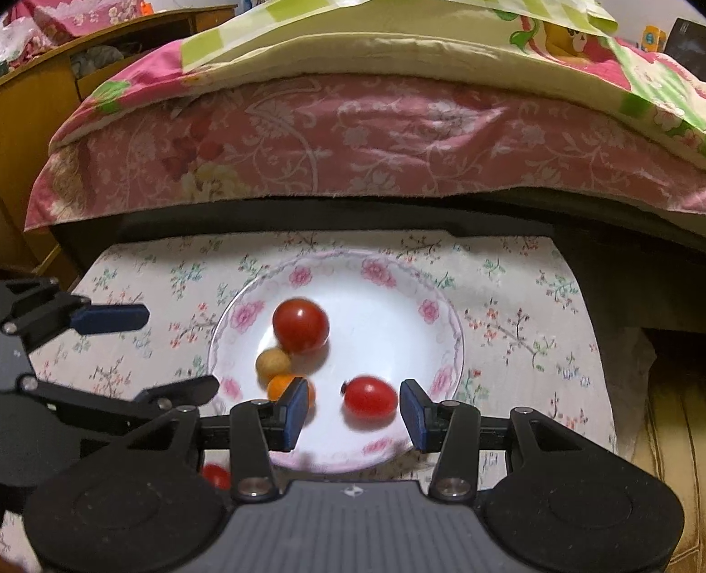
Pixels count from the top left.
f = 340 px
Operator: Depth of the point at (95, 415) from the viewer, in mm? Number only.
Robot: 97
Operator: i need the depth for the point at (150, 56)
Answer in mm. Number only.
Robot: 275
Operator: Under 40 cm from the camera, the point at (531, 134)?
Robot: yep
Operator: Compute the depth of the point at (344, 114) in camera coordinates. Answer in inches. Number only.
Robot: 10.6
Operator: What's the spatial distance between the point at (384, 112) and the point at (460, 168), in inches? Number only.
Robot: 3.2
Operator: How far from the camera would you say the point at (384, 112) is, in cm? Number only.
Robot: 26.4
